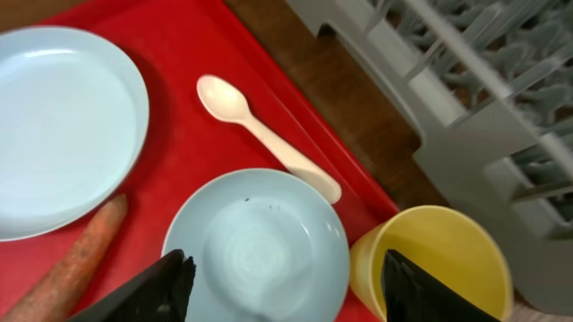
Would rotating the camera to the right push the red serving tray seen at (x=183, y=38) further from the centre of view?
yes
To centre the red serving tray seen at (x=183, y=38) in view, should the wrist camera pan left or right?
left
